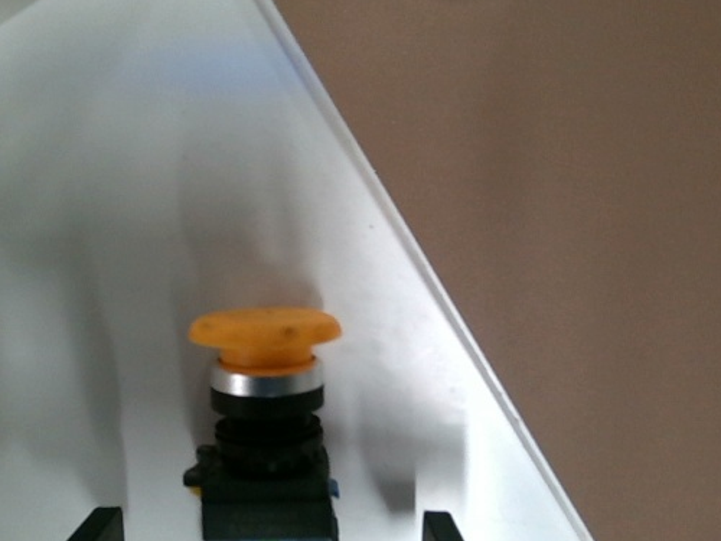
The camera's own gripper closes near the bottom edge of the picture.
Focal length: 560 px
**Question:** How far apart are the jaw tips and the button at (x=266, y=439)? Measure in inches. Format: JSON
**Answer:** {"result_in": 1.4}

